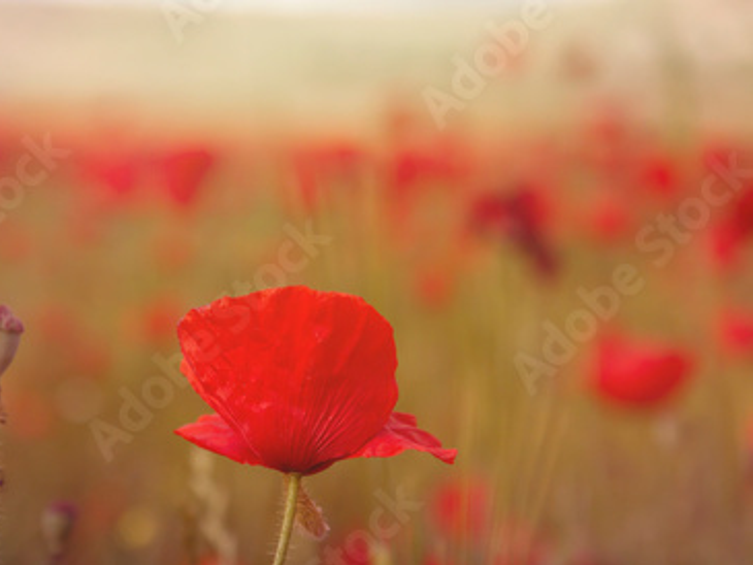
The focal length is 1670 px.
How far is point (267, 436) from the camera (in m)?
0.391
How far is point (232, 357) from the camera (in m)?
0.389
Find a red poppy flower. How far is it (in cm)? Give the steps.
Pixel: (296, 380)
Opposite edges: (180, 345), (454, 452)
Size in the image = sqrt((454 - 180)^2 + (452 - 345)^2) = 294 px
Physical size ≈ 6.9 cm
Depth = focal length * physical size / size in the image = 1670 * 6.9 / 294 = 39.2 cm
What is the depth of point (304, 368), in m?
0.394
